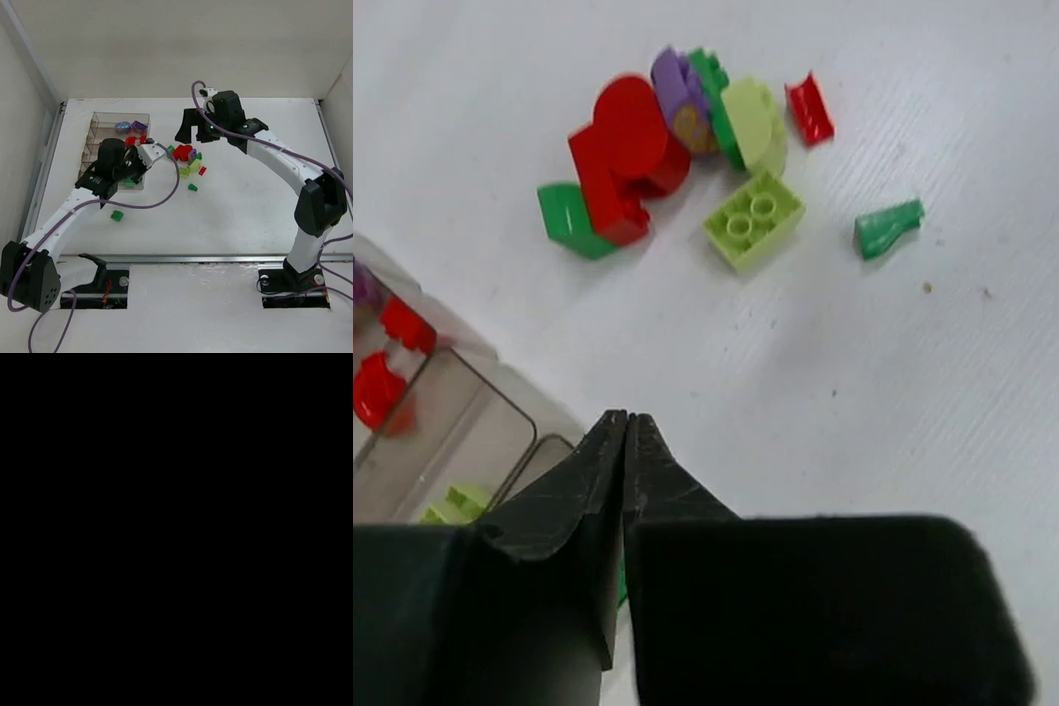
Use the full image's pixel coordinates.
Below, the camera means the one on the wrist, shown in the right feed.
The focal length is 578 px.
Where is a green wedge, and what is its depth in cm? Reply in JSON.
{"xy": [889, 228], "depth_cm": 29.0}
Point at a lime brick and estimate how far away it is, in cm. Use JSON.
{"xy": [755, 220], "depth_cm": 30.2}
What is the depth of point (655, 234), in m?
0.340
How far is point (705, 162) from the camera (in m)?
0.337
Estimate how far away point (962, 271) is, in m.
0.287
